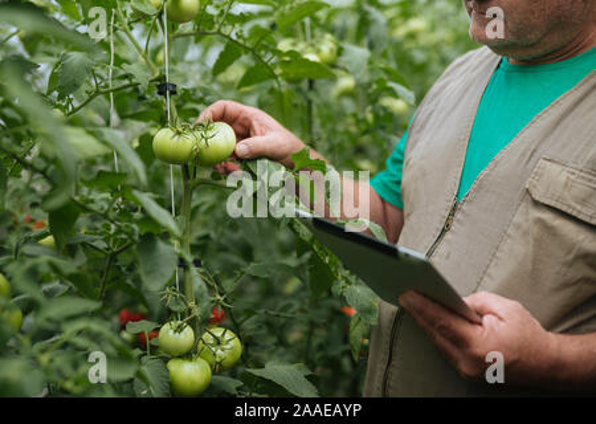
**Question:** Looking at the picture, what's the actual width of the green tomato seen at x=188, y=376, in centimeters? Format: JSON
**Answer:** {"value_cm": 4.9}

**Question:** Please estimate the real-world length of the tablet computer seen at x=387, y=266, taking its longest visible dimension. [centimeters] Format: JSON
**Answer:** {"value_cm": 24.8}

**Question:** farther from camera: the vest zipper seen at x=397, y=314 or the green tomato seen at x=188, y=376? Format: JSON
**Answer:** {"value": "vest zipper"}

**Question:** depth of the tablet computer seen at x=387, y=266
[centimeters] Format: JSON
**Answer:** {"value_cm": 100.2}

